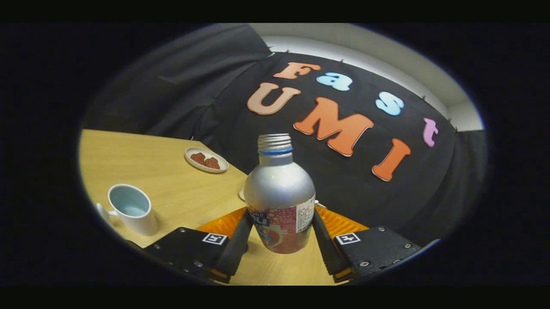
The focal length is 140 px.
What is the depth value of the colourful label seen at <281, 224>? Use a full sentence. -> From where the picture was taken, the colourful label seen at <281, 224> is about 10.6 cm away.
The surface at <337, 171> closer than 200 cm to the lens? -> yes
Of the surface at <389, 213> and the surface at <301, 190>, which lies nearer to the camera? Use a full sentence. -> Of the surface at <389, 213> and the surface at <301, 190>, the lower depth value goes to the surface at <301, 190>.
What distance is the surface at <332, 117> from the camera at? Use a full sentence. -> The range from the camera to the surface at <332, 117> is 67.4 cm.
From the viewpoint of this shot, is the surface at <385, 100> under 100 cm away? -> yes
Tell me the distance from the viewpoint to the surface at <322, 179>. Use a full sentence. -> The distance from the camera to the surface at <322, 179> comes out to 69.9 cm.
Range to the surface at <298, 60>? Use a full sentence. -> Looking through the camera, the surface at <298, 60> is about 72.3 cm away.
